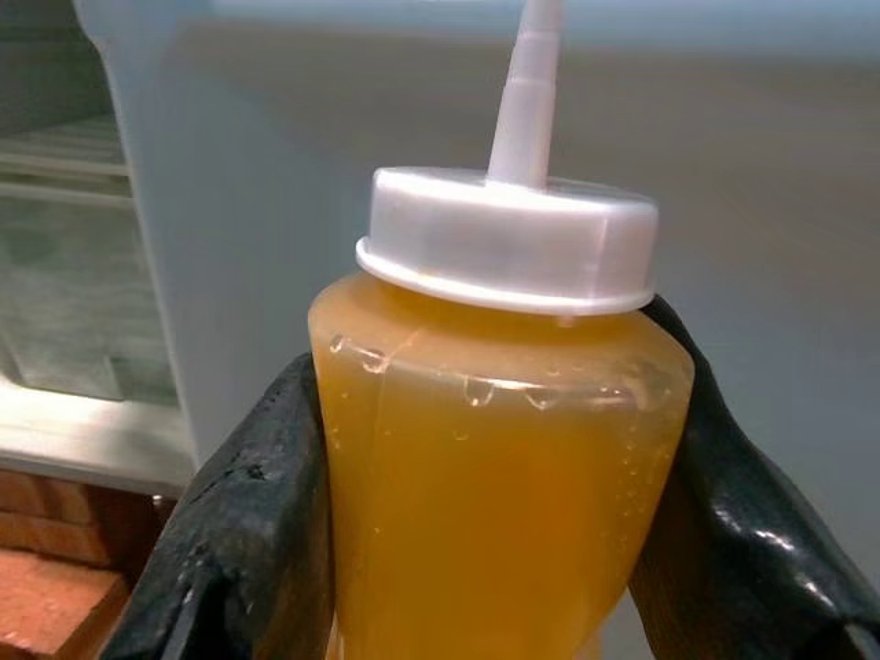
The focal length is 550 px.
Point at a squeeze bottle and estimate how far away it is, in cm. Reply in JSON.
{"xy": [502, 392], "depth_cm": 5.6}
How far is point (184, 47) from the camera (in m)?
0.157
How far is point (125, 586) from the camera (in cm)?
61.5
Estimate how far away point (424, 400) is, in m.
0.057
